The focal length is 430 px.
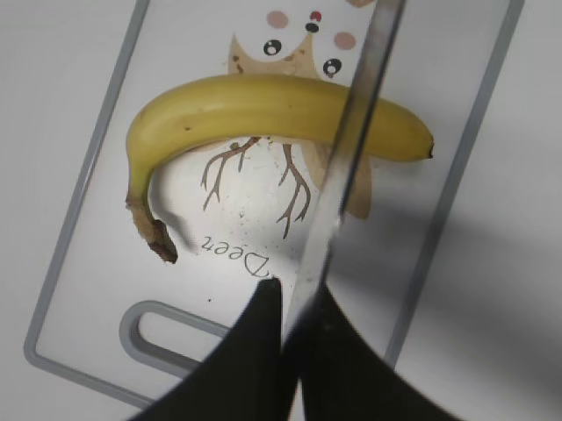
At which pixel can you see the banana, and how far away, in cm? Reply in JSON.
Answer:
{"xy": [263, 110], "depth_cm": 23.8}

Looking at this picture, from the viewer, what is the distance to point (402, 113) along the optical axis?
23.4 cm

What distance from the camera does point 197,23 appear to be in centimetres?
27.3

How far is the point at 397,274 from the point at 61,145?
0.767 feet

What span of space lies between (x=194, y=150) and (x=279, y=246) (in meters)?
0.082

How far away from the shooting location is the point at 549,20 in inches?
10.14

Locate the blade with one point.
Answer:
(342, 174)

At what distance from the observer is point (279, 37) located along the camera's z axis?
26.9cm

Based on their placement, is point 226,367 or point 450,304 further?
point 450,304

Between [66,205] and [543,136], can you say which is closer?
[543,136]

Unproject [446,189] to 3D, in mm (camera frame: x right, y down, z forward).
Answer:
(99, -4, 263)

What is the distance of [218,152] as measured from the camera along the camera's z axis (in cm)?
27.4

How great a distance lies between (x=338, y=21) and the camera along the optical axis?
10.43 inches

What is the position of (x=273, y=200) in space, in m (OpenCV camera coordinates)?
(-0.006, 0.003, 0.271)

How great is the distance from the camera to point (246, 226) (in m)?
0.274

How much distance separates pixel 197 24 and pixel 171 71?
3.4 centimetres

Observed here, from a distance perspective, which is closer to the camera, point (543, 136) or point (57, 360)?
point (543, 136)

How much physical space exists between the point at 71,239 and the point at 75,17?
14.5cm

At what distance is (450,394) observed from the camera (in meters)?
0.068
